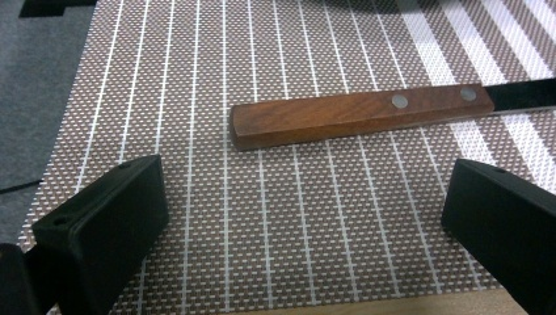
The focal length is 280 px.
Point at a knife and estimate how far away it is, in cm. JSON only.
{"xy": [367, 114], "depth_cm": 10.0}
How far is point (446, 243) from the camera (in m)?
0.092
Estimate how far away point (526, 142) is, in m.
0.109
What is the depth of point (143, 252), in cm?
7.2
